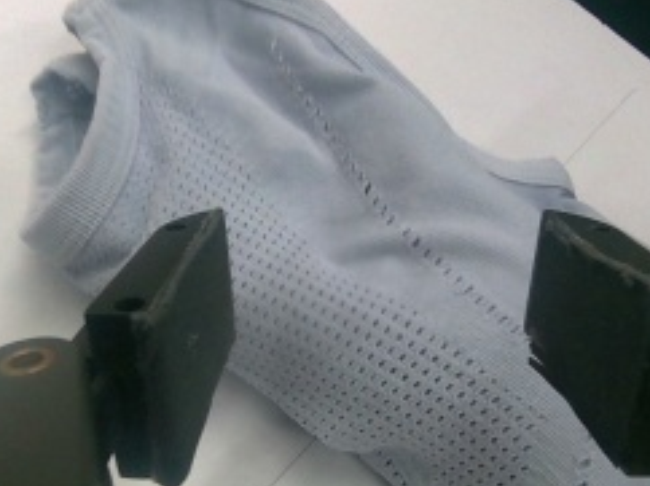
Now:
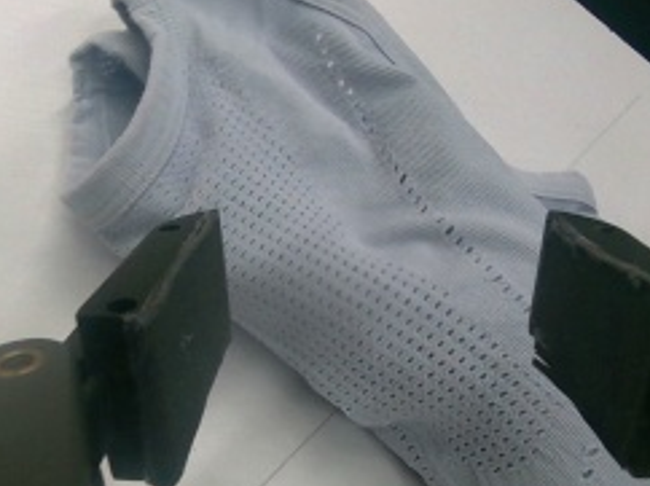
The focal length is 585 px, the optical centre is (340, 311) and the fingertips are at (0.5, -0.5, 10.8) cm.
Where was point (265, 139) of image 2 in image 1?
[223, 159]
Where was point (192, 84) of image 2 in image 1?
[144, 108]
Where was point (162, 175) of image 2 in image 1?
[116, 207]
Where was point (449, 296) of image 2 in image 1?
[419, 314]
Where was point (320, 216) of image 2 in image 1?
[284, 236]
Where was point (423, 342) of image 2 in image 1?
[395, 364]
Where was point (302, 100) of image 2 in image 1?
[259, 114]
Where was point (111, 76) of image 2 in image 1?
[79, 99]
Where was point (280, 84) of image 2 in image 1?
[236, 99]
